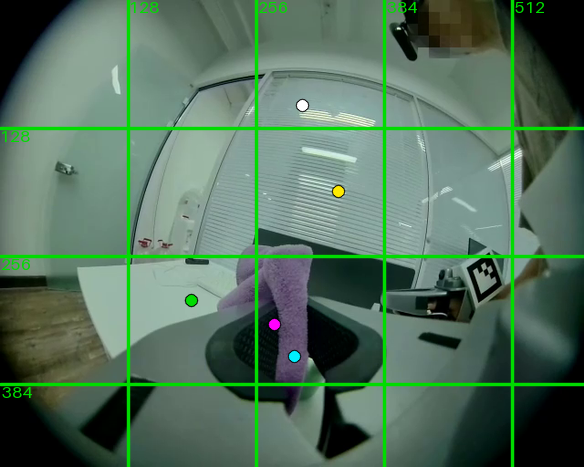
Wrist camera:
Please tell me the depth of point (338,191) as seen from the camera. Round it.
About 26 inches.

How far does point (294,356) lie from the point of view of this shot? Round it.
About 3 inches.

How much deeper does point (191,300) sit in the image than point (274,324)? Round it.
About 9 inches.

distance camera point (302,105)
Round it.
About 30 inches.

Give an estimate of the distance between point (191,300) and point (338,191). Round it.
About 29 inches.

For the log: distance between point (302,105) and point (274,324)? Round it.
About 46 inches.

